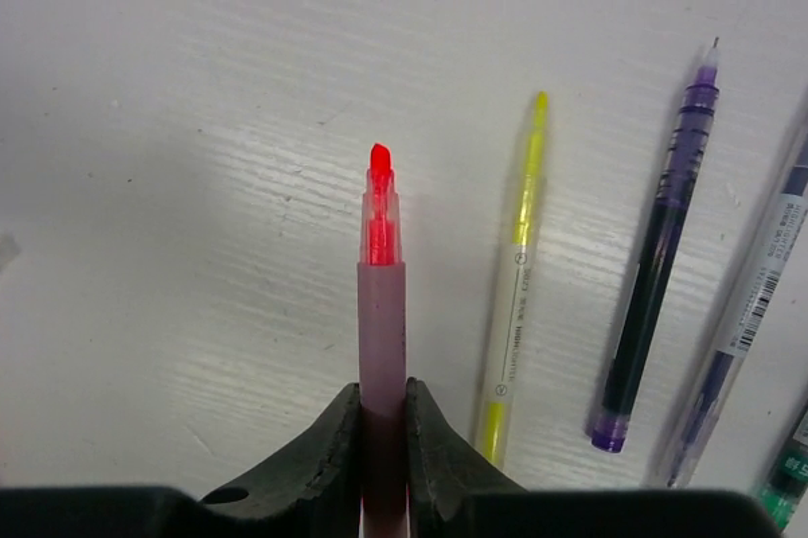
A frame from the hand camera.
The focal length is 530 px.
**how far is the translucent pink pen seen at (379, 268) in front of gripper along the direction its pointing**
0.9 centimeters

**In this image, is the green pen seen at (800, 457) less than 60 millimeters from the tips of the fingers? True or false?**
false

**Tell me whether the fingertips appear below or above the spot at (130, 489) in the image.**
above

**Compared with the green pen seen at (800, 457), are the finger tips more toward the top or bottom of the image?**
top

